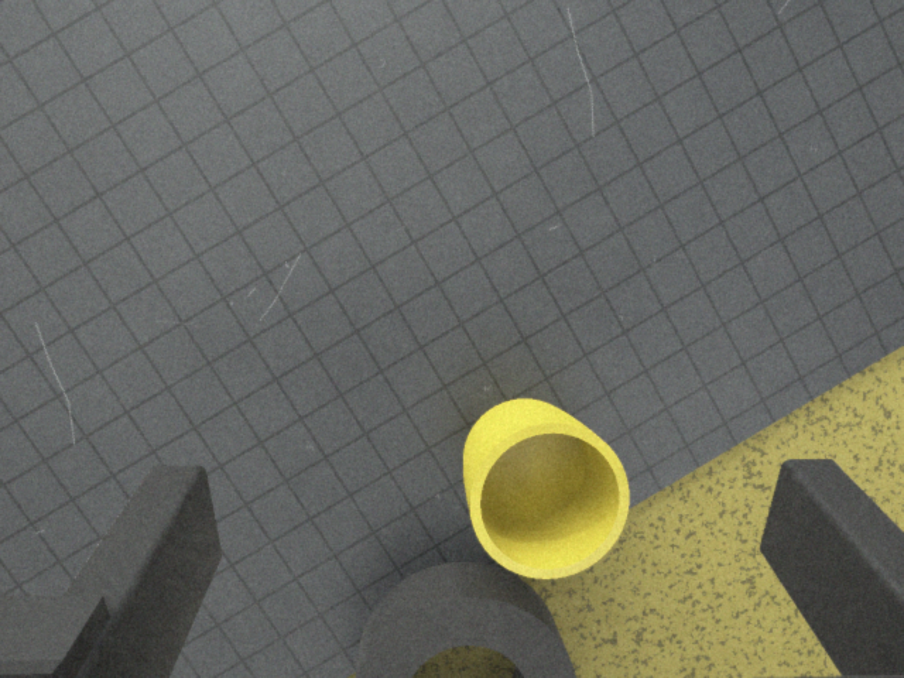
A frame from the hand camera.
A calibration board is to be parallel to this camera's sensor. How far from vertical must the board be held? 82 degrees.
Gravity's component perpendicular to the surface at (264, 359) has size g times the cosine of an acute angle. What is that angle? 0 degrees.
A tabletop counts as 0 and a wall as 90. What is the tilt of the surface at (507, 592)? 90 degrees.
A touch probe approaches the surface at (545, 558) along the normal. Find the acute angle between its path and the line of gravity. 90 degrees.
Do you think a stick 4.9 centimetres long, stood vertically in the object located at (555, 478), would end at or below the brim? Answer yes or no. No.
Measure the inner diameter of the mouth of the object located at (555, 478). 3.1 centimetres.
